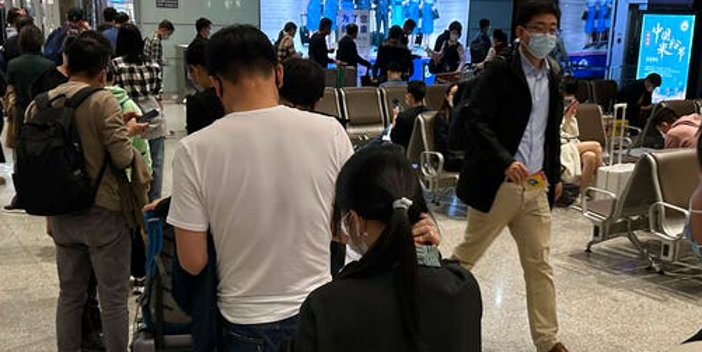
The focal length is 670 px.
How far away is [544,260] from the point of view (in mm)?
3433

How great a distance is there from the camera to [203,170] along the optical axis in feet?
5.83

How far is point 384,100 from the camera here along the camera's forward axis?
8.68 m

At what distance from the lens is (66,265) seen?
3.03 m

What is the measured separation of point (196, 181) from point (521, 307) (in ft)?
10.3

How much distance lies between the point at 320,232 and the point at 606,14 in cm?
1527

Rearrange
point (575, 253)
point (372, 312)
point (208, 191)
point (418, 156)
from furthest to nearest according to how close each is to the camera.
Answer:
1. point (418, 156)
2. point (575, 253)
3. point (208, 191)
4. point (372, 312)

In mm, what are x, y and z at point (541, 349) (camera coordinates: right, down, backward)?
(1008, 919, -3589)

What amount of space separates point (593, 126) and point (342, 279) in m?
7.08

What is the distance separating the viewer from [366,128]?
848 centimetres

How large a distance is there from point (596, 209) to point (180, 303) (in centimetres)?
432

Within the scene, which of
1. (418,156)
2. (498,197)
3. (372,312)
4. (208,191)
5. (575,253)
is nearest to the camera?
(372,312)

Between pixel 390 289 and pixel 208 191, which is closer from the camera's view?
pixel 390 289

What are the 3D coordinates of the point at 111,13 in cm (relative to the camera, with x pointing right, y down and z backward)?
(-308, -209, -860)

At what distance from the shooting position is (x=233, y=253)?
6.17ft

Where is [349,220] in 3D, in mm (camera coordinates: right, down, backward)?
(-3, 95, -1431)

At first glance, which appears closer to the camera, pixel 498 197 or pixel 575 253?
pixel 498 197

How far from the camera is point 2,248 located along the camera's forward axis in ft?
17.1

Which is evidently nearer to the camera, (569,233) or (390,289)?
(390,289)

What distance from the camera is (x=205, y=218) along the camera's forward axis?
5.99ft

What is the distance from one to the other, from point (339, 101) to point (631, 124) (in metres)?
4.67

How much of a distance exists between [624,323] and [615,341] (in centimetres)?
31

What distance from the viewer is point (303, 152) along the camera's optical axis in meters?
1.84
